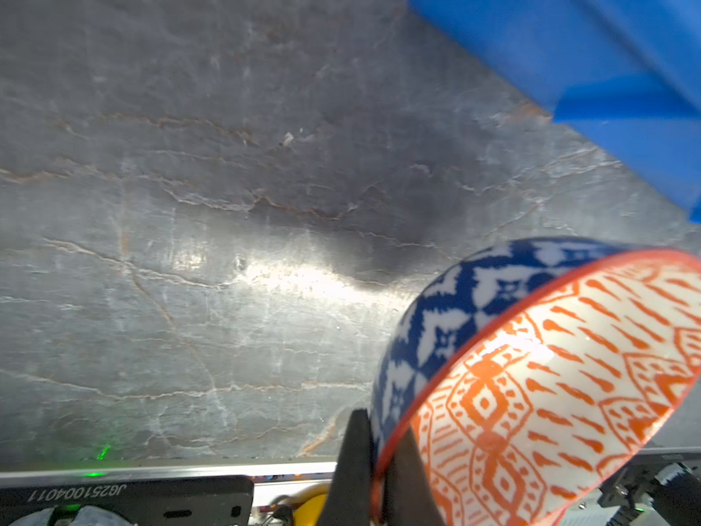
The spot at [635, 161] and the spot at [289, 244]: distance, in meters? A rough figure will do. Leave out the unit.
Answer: 0.21
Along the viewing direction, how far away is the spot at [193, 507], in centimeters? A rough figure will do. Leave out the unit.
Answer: 22
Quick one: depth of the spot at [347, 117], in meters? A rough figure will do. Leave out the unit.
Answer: 0.14
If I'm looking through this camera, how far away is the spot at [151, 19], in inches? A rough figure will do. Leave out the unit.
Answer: 5
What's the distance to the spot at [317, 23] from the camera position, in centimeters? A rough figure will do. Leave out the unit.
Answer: 13
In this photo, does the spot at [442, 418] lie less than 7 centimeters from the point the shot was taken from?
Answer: No.
